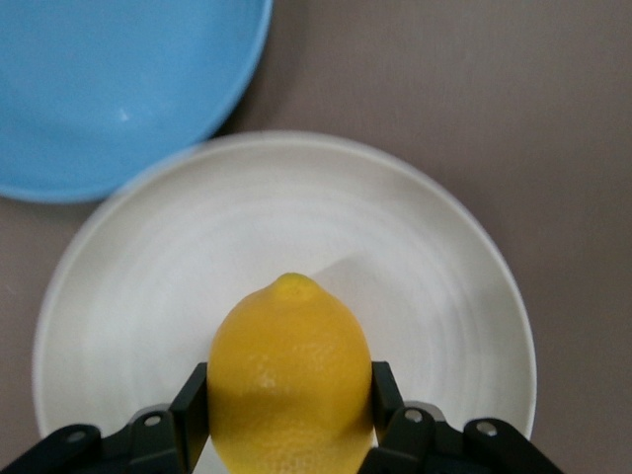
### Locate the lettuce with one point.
The camera can't see the lettuce from here.

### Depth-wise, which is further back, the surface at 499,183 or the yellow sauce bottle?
I don't see the yellow sauce bottle anywhere in the frame.

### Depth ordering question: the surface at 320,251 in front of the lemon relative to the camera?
no

